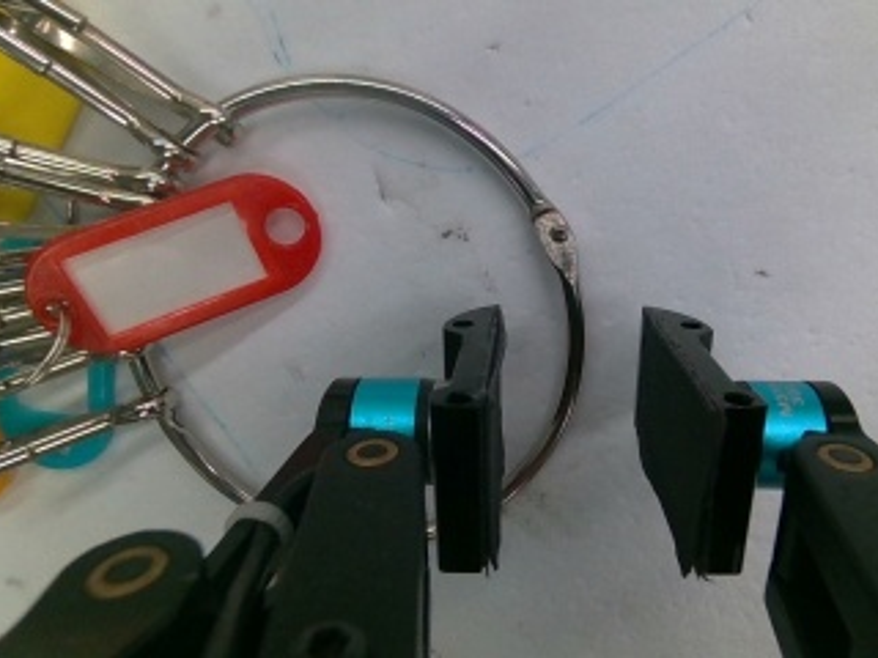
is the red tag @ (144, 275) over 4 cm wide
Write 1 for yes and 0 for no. 0
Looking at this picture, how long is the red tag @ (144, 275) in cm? 4.8 cm
